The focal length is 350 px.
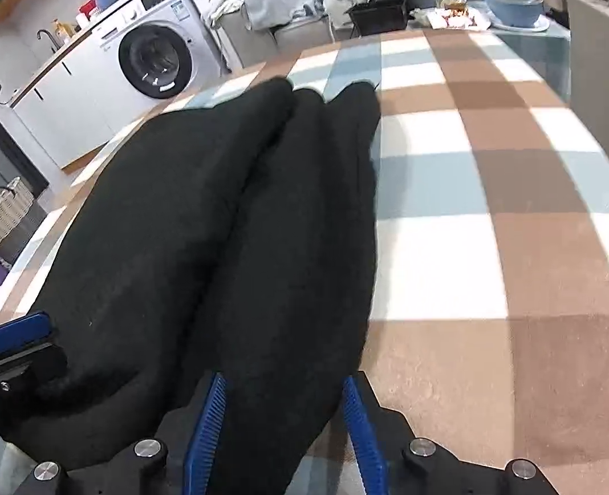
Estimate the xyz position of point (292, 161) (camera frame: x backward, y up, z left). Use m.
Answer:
(-0.195, 0.049, 0.006)

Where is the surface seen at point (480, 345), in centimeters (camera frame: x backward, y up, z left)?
(-12.8, -3.8, -7.4)

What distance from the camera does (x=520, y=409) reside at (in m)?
0.101

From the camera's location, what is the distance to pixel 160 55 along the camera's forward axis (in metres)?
1.775

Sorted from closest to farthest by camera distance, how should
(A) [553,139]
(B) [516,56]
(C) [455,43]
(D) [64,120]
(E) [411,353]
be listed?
(E) [411,353], (A) [553,139], (B) [516,56], (C) [455,43], (D) [64,120]

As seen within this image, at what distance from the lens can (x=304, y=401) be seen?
130mm

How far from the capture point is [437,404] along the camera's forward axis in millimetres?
116

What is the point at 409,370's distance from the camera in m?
0.131

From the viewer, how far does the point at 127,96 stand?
2.031 metres

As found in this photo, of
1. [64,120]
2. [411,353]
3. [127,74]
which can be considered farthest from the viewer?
[64,120]

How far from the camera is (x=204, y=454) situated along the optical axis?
76mm

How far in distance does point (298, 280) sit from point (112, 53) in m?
2.450

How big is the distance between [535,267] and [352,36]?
1638 millimetres

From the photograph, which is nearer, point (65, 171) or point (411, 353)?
point (411, 353)

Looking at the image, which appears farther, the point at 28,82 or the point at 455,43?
the point at 28,82

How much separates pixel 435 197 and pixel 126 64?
2259 millimetres

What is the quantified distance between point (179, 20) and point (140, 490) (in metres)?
2.175

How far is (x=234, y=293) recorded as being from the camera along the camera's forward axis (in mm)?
157

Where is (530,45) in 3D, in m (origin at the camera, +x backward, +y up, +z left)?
(-0.337, 0.282, -0.303)

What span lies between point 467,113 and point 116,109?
2.558m

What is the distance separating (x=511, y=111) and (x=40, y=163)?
3485mm

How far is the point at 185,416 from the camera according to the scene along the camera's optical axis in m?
0.085

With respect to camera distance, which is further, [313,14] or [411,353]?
[313,14]
